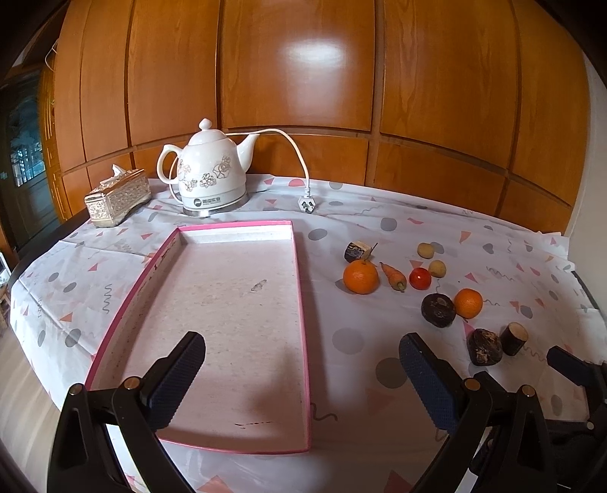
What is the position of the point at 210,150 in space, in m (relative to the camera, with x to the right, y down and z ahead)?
(-0.174, -0.219, 0.386)

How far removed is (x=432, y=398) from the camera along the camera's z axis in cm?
6.7

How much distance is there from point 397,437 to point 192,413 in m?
0.159

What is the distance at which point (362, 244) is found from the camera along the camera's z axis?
302 millimetres

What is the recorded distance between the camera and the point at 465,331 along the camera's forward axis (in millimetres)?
218

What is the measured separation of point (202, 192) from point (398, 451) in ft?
1.593

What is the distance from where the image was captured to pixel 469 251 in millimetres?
366

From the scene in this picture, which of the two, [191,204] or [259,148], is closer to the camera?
[191,204]

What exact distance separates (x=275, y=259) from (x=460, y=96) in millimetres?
553

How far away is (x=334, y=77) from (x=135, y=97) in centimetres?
62.1

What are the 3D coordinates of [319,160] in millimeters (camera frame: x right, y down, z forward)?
(43, -248, 518)

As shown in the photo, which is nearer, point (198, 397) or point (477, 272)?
point (198, 397)

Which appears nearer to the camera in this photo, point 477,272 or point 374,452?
point 374,452

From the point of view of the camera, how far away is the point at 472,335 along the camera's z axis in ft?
0.637

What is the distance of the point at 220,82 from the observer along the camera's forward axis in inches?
17.23

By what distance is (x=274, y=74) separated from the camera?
15.99 inches

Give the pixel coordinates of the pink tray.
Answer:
(302, 303)

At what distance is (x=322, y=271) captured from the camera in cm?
29.4
